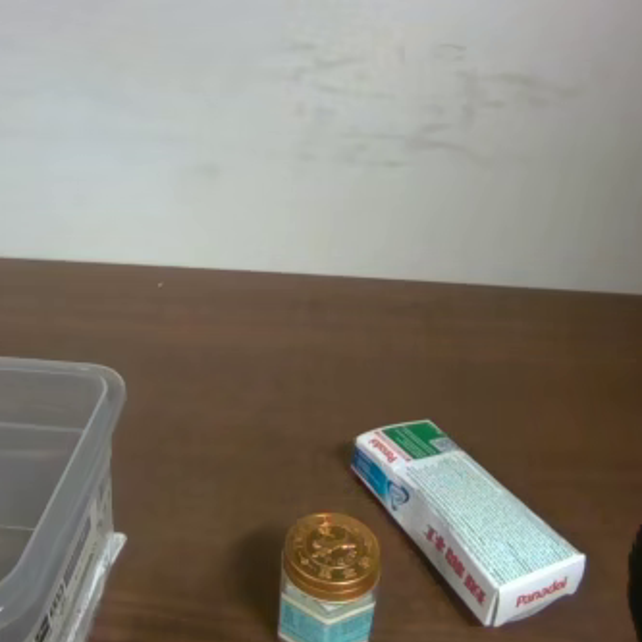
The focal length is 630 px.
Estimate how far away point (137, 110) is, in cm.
55.3
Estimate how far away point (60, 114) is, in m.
0.558
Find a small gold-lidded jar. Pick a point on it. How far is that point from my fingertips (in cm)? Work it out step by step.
Where the fingertips would meet: at (274, 575), depth ≈ 9.5 cm
Small gold-lidded jar: at (330, 552), depth ≈ 25.1 cm
Forward = object depth − fingertip depth = 25.1 − 9.5 = 15.6 cm
Right of the fingertips ≈ 2.2 cm
Down from the fingertips ≈ 4.8 cm
Straight-line distance = √(forward² + right² + down²) = √(15.6² + 2.2² + 4.8²) = 16.5 cm
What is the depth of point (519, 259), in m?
0.610
